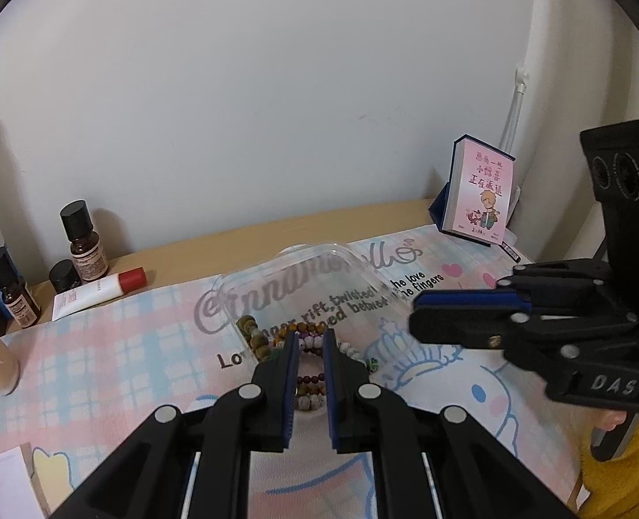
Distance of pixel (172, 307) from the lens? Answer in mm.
209 millimetres

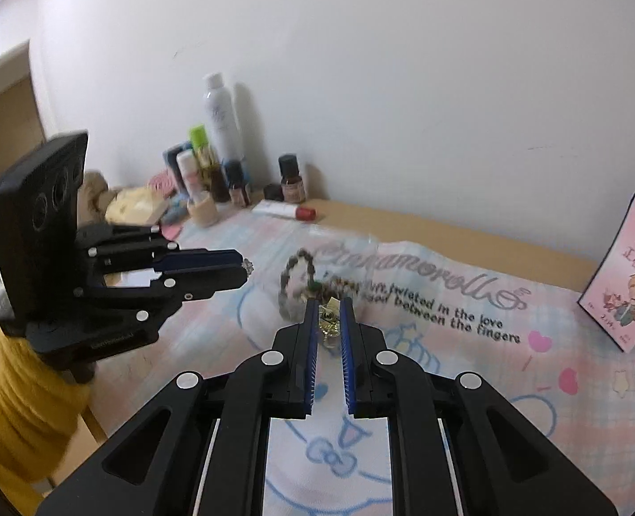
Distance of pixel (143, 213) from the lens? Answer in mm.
423 millimetres

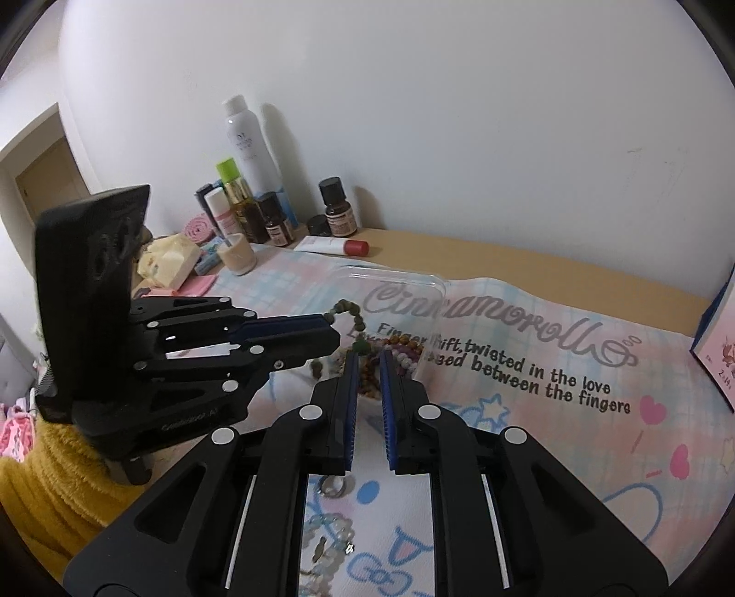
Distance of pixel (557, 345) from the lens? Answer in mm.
194 millimetres

